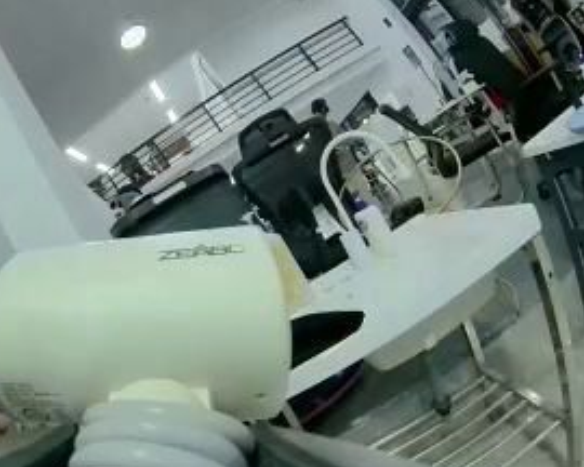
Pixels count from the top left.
[INFO] camera range to the surface at <167, 349> (feet): 0.3
[INFO] true distance the surface at <48, 368> to the hair dryer @ <137, 329> (feet): 0.1
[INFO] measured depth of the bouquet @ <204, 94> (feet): Can't see any bouquet
